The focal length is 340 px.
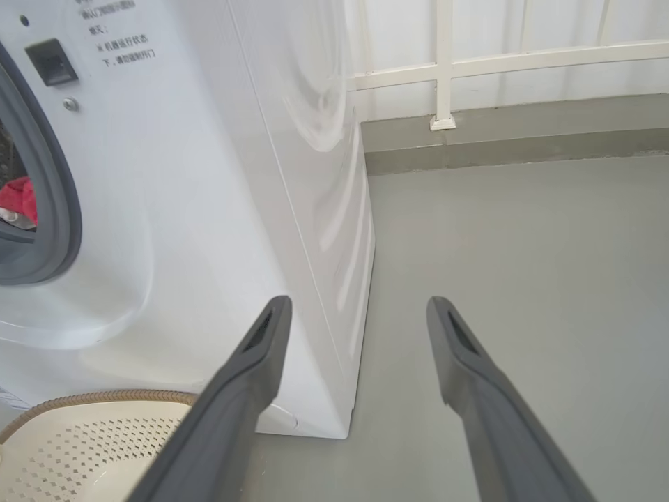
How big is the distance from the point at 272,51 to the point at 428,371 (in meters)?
0.437

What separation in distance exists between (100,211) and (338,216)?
228mm

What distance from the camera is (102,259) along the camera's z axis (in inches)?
11.15

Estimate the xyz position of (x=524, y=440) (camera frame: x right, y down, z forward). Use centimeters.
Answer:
(3.4, 3.4, 5.9)

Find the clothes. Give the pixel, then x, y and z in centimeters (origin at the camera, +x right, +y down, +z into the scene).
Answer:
(17, 199), at (-32.9, -5.4, 35.3)

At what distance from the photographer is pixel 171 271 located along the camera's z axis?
0.247 m

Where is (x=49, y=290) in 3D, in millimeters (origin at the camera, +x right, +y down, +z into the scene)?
(-275, 38, 329)

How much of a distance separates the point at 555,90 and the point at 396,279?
2.683 feet

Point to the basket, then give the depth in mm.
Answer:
(97,440), 441 mm

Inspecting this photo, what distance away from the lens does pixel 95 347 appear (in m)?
0.346

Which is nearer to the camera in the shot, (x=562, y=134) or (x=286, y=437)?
(x=286, y=437)

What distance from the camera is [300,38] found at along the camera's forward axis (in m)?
0.277

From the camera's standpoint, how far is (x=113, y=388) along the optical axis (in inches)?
16.12

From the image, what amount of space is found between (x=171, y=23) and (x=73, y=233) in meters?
0.203

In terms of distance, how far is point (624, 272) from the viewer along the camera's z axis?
1.784 feet

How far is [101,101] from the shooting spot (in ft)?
0.619

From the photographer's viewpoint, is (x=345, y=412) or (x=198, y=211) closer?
(x=198, y=211)

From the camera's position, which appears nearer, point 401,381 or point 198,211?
point 198,211

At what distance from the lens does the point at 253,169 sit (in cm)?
19.9
